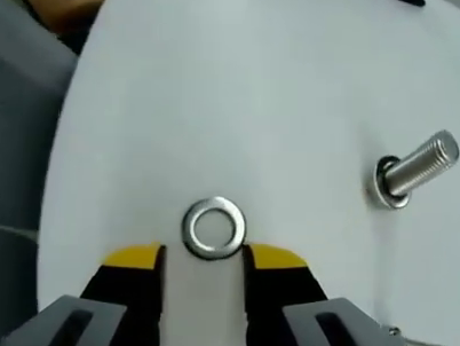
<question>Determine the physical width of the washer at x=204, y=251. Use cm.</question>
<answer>Somewhere near 3.5 centimeters.</answer>
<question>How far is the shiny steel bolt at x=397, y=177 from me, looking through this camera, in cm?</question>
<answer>About 10.5 centimeters.</answer>
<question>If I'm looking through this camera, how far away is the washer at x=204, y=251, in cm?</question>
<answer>It's about 12.2 centimeters away.</answer>
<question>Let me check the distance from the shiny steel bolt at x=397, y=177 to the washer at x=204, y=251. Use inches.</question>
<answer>Straight line: 4.8 inches.</answer>
